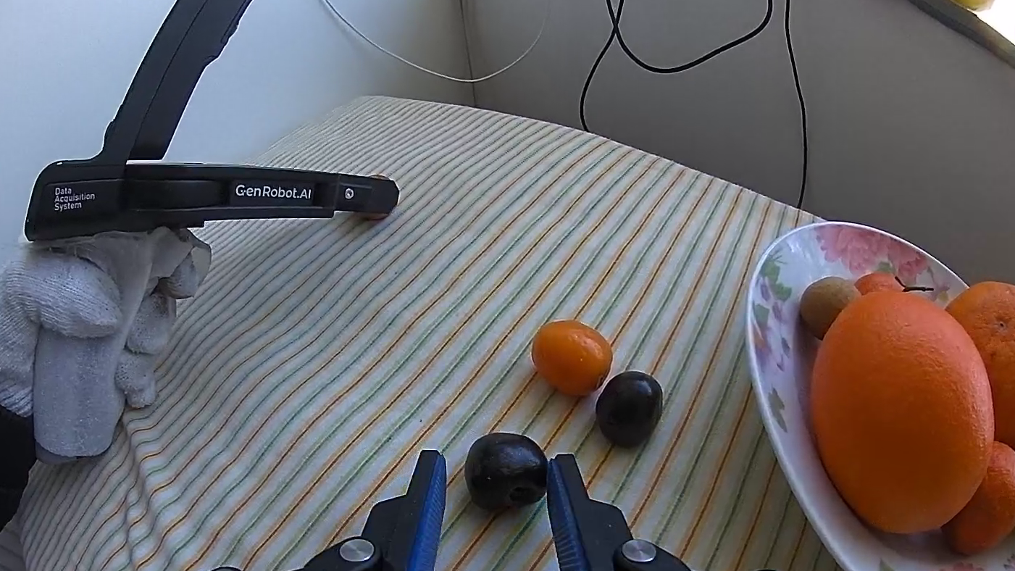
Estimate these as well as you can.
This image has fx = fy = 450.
(1) Can you estimate how wide the tiny orange fruit located at 570,355 actually is? Use centimeters. A rough figure will do.
Solution: 3 cm
(2) From this vantage point, how far off is the dark fruit located at 506,466? Use centimeters. A rough figure will do.
Solution: 12 cm
(3) Determine the distance from the tiny orange fruit located at 570,355 to the dark fruit located at 506,466. Use centimeters. A rough figure will do.
Solution: 4 cm
(4) How far from the camera would you say the tiny orange fruit located at 570,355 is? Use centimeters. A rough figure will do.
Solution: 14 cm
